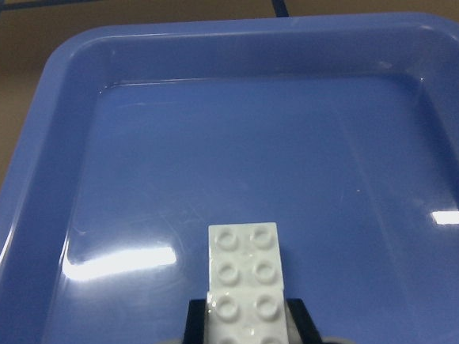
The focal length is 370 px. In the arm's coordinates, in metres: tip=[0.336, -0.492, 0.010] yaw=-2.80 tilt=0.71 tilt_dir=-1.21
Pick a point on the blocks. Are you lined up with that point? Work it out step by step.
Blocks: at (248, 277)
Where the gripper would land, going straight down: (245, 322)
Offset right in the picture ≈ 0.002 m
Offset up in the picture ≈ 0.016 m
Picture right, in the arm's axes = (cos(yaw), sin(yaw)) = (cos(-2.80), sin(-2.80)) = (-0.942, -0.335)
Picture up, in the arm's axes = (-sin(yaw), cos(yaw)) = (0.335, -0.942)
Move = offset right × picture right + offset up × picture up = 0.002 × (-0.942, -0.335) + 0.016 × (0.335, -0.942) = (0.003, -0.016) m
Target = tip + move = (0.336, -0.492) + (0.003, -0.016) = (0.339, -0.508) m
Distance to move = √(0.003² + (-0.016)²) = 0.016 m
Lined up (within 0.02 m)? 0.016 < 0.02, so yes
